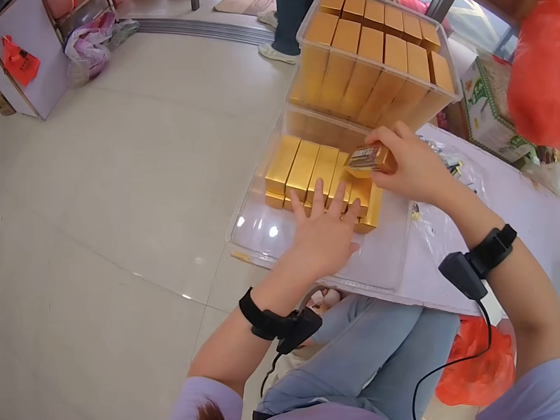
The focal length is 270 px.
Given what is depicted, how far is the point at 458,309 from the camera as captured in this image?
0.473m

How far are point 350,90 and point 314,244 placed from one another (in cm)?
23.4

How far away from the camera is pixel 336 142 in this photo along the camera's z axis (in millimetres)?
499

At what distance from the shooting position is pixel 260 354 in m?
0.310

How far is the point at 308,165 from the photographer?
1.462ft

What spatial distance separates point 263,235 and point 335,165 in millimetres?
187

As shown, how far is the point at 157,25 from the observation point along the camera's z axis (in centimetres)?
136.1

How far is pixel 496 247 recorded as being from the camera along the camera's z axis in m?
0.224

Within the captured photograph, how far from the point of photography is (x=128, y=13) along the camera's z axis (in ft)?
5.544

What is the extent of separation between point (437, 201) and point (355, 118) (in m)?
0.223

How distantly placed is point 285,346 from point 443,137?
0.625 metres

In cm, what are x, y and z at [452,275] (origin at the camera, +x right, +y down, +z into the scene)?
(20.3, 8.2, 26.4)

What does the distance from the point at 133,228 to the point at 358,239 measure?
84.1cm

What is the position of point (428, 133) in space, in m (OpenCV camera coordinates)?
(0.375, -0.192, 0.585)

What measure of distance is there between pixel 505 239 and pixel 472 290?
7.5cm

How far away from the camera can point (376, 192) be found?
0.481 meters

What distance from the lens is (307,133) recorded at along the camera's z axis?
0.505 meters

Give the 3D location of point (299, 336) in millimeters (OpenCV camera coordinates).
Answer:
(22, 164, 317)
